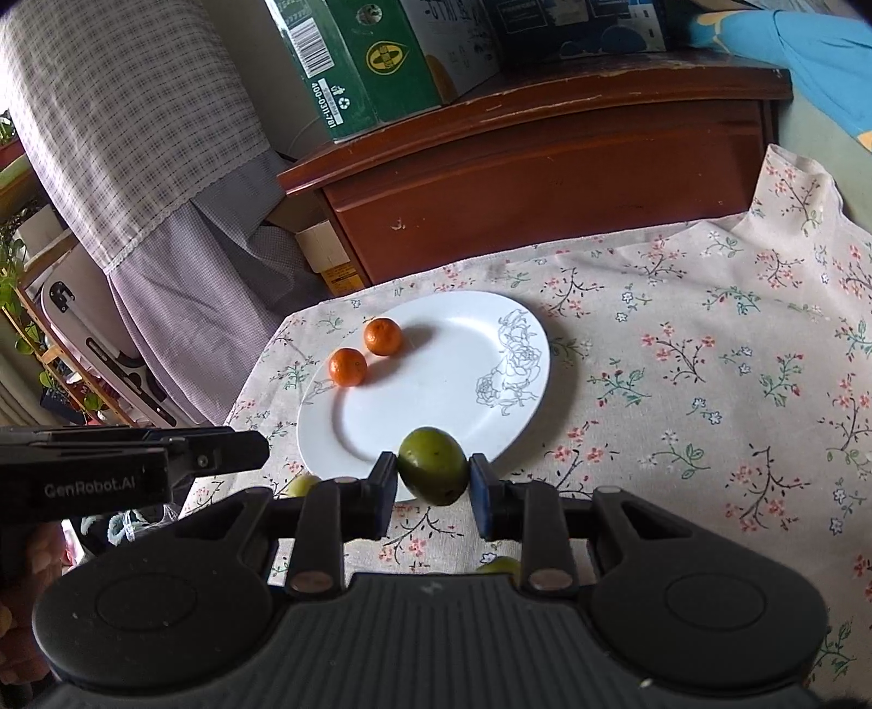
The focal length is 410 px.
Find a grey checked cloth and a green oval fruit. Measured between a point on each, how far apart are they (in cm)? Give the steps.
Grey checked cloth: at (126, 109), depth ≈ 36.6 cm
Green oval fruit: at (433, 466), depth ≈ 13.5 cm
Gap across the image ≈ 59.2 cm
Depth gap = 36.6 − 13.5 = 23.1 cm
Straight-line distance = √(gap across the image² + depth gap²) = √(59.2² + 23.1²) = 63.5 cm
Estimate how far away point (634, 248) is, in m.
0.337
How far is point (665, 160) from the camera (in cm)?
28.0
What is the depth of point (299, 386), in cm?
38.6
